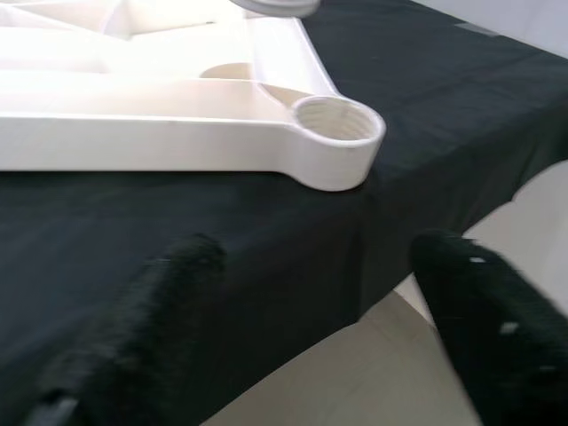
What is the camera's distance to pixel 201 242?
0.096 metres

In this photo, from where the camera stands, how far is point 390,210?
0.290 m

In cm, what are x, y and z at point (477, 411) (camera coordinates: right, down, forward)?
(3.9, 4.1, 7.3)

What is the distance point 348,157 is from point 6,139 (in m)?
0.222

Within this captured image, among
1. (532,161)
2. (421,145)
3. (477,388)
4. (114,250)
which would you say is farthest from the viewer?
(532,161)

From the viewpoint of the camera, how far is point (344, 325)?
12.72 inches

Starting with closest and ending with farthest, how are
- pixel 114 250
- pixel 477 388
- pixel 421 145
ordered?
pixel 477 388, pixel 114 250, pixel 421 145

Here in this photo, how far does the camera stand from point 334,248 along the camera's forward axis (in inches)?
10.51

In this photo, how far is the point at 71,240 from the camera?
224 mm

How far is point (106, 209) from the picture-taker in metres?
0.244

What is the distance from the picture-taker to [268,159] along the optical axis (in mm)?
253

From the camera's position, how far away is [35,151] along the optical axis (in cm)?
23.8

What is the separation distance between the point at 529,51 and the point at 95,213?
630 millimetres

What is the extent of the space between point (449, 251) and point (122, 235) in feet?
0.663

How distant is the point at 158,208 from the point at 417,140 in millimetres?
235

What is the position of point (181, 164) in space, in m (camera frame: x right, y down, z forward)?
(-0.075, -0.033, 0.254)

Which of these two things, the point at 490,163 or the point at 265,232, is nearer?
the point at 265,232

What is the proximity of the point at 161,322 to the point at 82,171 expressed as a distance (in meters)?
0.251

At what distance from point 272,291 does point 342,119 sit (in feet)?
0.435

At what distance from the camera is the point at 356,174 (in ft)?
0.836

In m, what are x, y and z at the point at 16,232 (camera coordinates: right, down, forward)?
(-0.173, 0.014, 0.228)

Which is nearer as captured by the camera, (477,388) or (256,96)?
(477,388)

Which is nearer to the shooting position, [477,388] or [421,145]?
[477,388]
